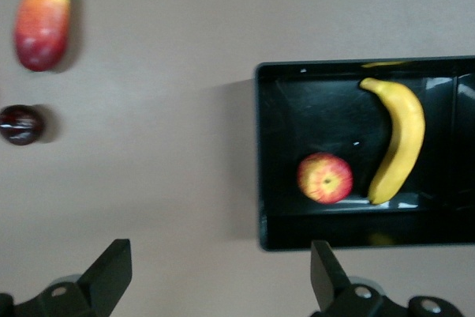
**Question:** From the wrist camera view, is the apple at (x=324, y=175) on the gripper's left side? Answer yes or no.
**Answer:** no

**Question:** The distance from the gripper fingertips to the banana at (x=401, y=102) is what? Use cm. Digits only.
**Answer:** 37.9

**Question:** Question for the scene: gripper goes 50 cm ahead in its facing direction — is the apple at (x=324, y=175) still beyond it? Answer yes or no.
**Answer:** no

